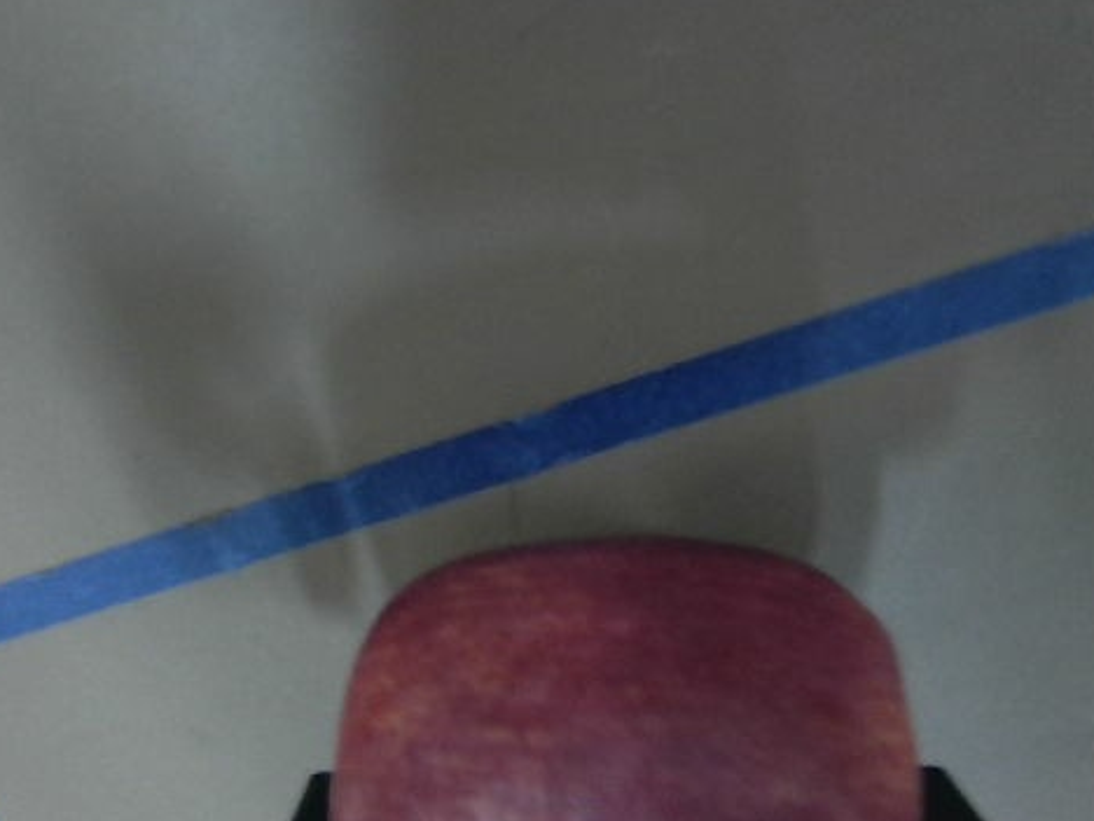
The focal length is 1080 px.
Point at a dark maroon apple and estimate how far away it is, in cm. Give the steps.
Pixel: (627, 756)
Edges: (337, 760), (915, 760)
Size in pixels = 915 − 337 = 578 px
Physical size ≈ 7.0 cm
Depth = focal length × physical size ÷ size in pixels = 1080 × 7.0 ÷ 578 = 13.1 cm
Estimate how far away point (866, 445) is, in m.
0.17
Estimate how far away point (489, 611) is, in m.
0.13
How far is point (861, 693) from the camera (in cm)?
13.1
